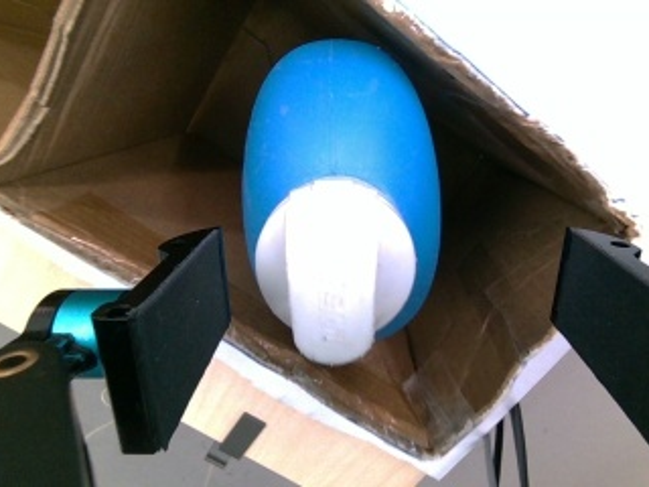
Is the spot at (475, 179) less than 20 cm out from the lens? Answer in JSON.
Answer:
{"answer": false}
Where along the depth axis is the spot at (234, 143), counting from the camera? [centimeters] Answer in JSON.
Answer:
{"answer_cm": 26.5}
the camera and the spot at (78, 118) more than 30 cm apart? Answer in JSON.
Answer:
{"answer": false}
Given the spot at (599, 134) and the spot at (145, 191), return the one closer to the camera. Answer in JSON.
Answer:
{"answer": "spot at (145, 191)"}
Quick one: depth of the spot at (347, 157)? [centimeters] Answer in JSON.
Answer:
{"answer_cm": 9.8}
